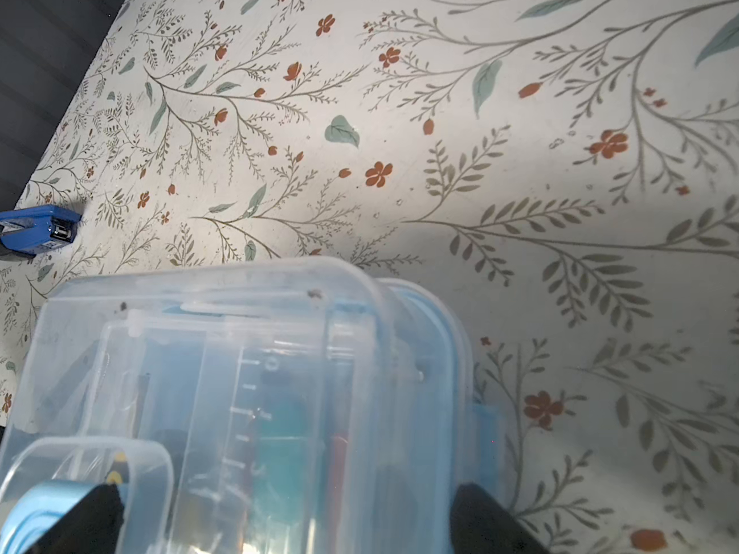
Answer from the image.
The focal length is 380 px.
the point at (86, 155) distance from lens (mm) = 404
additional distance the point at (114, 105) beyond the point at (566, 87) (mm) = 196
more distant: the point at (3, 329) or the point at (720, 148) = point at (3, 329)
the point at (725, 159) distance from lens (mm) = 183
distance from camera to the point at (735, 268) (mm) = 171
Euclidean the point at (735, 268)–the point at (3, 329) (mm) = 594
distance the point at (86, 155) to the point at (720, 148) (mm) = 529
